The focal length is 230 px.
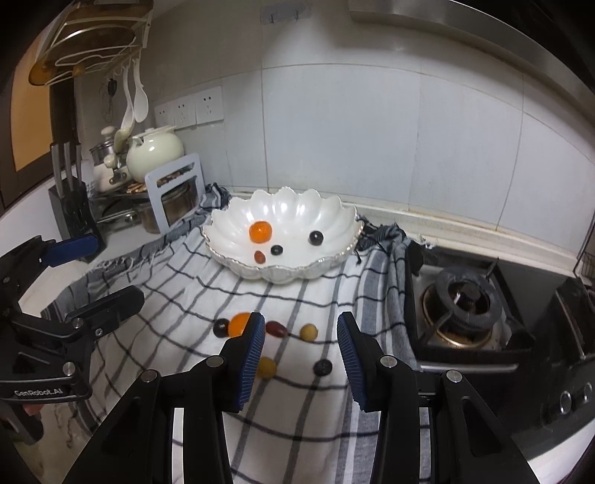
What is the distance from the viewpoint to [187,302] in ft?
1.07

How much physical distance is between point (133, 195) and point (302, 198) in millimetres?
405

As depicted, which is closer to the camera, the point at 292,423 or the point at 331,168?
the point at 292,423

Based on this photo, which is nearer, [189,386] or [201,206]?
[189,386]

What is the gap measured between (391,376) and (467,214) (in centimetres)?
52.8

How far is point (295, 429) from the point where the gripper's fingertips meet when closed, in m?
0.15

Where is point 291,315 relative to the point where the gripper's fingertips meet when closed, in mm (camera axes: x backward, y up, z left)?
(-182, -47, 15)

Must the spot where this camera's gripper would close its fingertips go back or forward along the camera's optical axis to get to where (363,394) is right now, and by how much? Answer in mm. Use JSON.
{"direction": "back", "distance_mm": 62}

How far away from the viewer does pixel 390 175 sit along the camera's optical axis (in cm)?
44.5

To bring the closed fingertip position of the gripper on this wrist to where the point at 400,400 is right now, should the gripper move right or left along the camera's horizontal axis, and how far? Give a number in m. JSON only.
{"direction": "right", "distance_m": 0.030}

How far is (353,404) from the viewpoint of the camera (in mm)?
192

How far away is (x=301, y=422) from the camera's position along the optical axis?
19.1cm

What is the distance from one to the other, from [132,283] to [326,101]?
20.86 inches

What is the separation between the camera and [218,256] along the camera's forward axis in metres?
0.33

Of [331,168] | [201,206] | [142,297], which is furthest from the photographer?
[201,206]

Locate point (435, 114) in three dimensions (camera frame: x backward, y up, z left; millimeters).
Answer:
(-334, 281, -267)

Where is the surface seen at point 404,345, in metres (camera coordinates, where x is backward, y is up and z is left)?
(-0.220, -0.099, -0.113)

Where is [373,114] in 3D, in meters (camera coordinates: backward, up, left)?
(-0.380, 0.282, -0.145)

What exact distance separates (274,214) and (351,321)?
420 millimetres

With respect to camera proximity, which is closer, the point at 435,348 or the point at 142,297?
the point at 142,297

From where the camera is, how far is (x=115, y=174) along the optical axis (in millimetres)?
443

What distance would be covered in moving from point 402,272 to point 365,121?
1.011 ft

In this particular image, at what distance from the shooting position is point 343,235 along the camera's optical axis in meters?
0.42

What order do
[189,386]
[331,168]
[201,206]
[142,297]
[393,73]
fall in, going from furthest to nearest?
1. [201,206]
2. [331,168]
3. [393,73]
4. [142,297]
5. [189,386]

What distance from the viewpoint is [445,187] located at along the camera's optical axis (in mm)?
415

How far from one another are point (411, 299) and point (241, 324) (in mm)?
213

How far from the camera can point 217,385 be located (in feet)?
0.22
